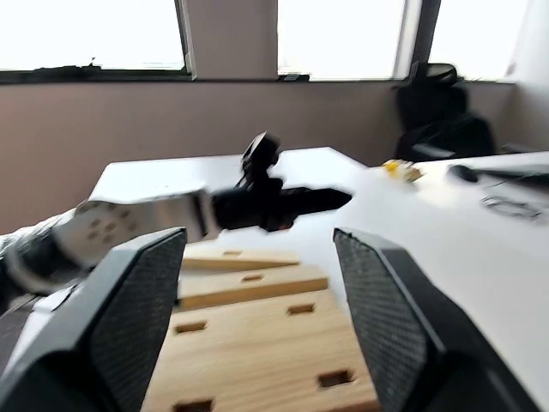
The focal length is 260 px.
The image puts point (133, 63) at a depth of 50.7 inches.
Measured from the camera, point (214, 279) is 14.7 inches away.
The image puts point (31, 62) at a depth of 46.1 inches.
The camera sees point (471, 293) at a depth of 14.9 inches.
